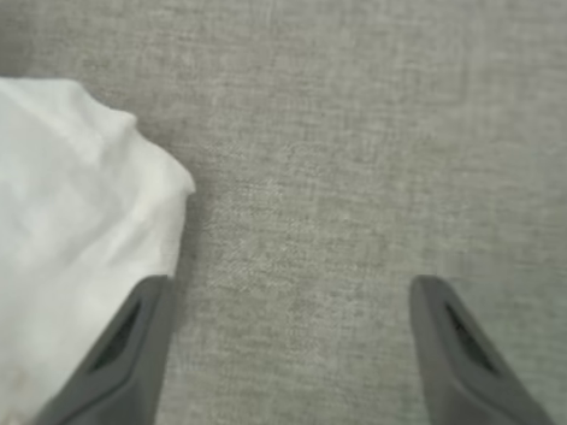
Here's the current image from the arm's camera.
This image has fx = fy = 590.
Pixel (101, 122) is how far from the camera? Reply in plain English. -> Relative to the camera, pixel (101, 122) sits at a depth of 12.4 cm.
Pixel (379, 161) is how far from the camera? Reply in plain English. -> Relative to the camera, pixel (379, 161) sits at a depth of 13.9 cm.
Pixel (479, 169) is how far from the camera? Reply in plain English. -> Relative to the camera, pixel (479, 169) sits at a depth of 13.6 cm.
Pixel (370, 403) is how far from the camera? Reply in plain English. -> Relative to the camera, pixel (370, 403) sits at a depth of 12.7 cm.
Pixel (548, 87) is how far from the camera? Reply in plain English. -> Relative to the camera, pixel (548, 87) sits at a depth of 13.9 cm.
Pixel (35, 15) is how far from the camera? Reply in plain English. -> Relative to the camera, pixel (35, 15) sits at a depth of 16.4 cm.
